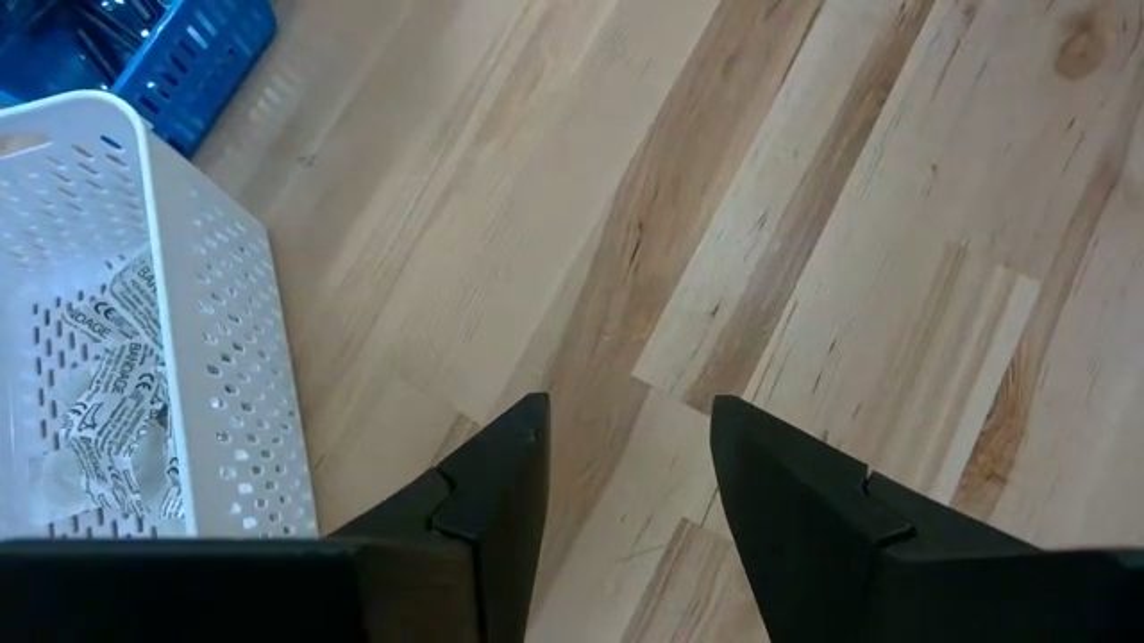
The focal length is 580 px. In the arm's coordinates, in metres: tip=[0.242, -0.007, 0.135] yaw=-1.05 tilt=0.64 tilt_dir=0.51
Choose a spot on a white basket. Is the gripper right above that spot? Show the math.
White basket: pixel (213, 322)
Spot straight below the gripper: (600, 467)
Error right in the image ≈ -0.132 m
Error up in the image ≈ 0.043 m
Image right, in the arm's axes = (cos(yaw), sin(yaw)) = (cos(-1.05), sin(-1.05)) = (0.498, -0.867)
Image up, in the arm's axes = (-sin(yaw), cos(yaw)) = (0.867, 0.498)
Move = error right · image right + error up · image up = -0.132 · (0.498, -0.867) + 0.043 · (0.867, 0.498) = (-0.028, 0.136) m
New position = tip + move = (0.242, -0.007) + (-0.028, 0.136) = (0.214, 0.129) m
Length of the move = √((-0.028)² + 0.136²) = 0.139 m
Lined up (within 0.02 m)? 0.139 ≥ 0.02, so no
